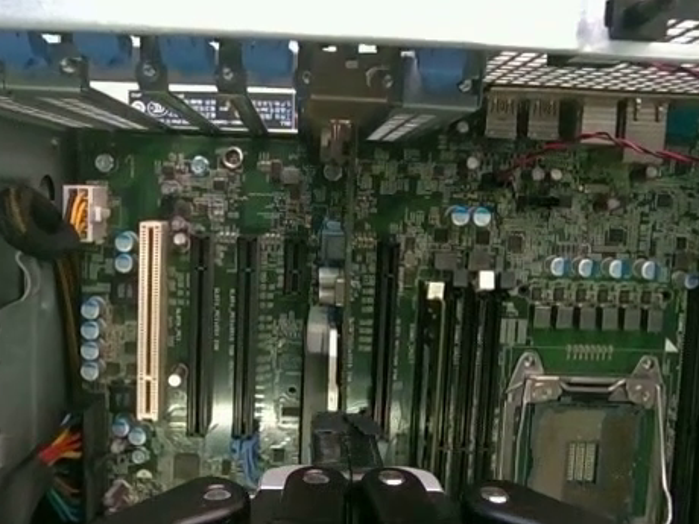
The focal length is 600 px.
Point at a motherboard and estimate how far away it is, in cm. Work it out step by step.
Pixel: (476, 293)
Opposite edges: (83, 303), (684, 333)
Size in pixels = √((684 - 83)² + (333 - 303)²) = 602 px
Physical size ≈ 27.1 cm
Distance = focal length · physical size / size in pixels = 600 · 27.1 / 602 = 27.0 cm
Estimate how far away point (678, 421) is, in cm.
27.5
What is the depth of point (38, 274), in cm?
22.6
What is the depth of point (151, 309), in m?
0.254
